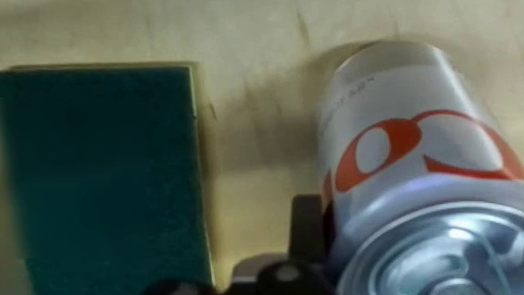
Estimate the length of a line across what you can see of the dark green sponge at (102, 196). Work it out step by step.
Real size ≈ 7.4 cm
Endpoints: (14, 206), (200, 187)
Apparent size = sqrt((200 - 14)^2 + (206 - 187)^2) = 187 px
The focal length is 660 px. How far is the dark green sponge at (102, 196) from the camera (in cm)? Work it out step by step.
Depth = focal length * real size / apparent size = 660 * 7.4 / 187 = 26.1 cm
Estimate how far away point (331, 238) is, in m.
0.150
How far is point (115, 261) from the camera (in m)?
0.262
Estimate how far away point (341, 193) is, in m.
0.156
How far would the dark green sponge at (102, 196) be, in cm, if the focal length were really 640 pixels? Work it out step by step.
Depth = focal length * real size / apparent size = 640 * 7.4 / 187 = 25.3 cm
